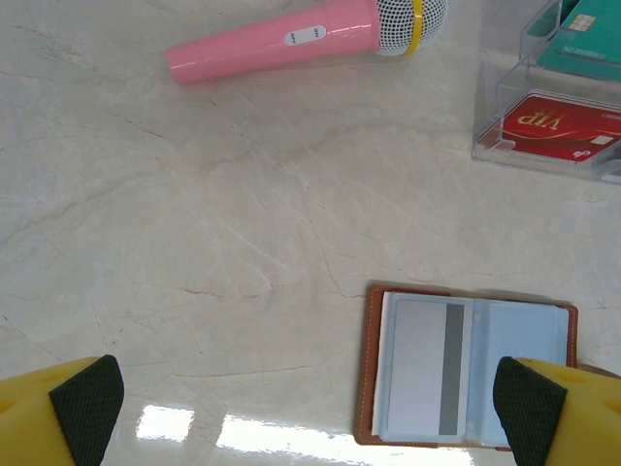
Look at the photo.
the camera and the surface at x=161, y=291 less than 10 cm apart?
No

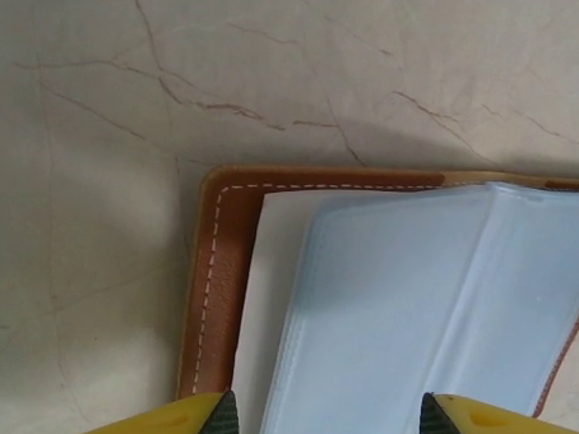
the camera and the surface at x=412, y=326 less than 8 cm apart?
No

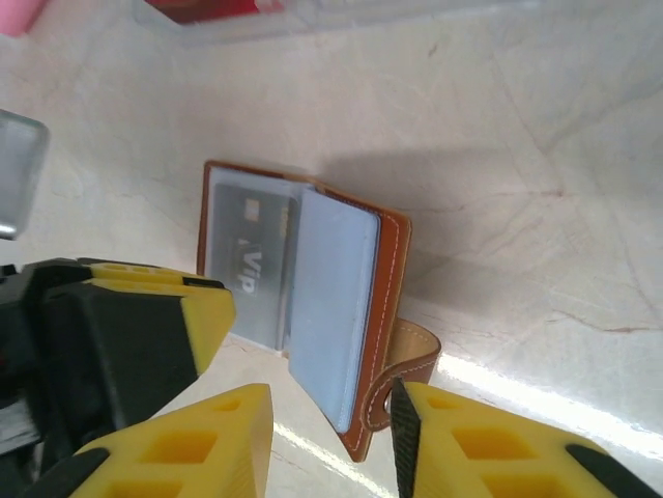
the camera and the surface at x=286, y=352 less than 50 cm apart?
Yes

